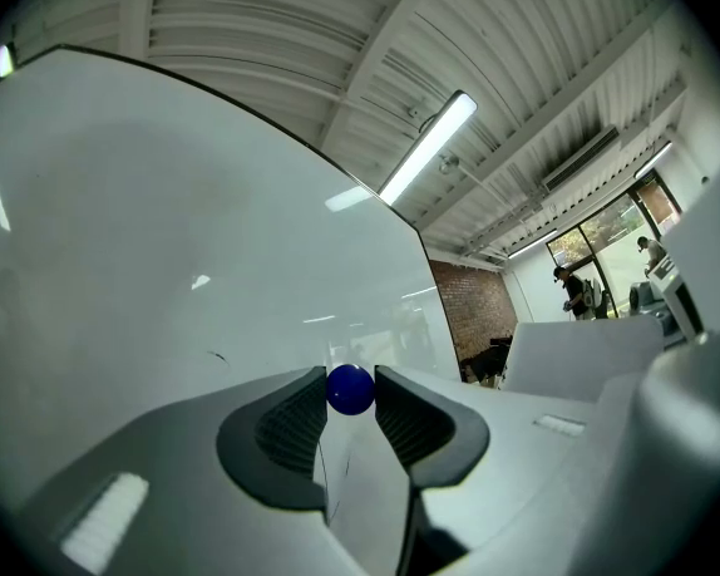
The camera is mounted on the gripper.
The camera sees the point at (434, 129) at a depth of 102.4 cm.
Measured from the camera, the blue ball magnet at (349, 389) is 10.4 cm away.
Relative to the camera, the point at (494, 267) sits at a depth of 394.8 cm.
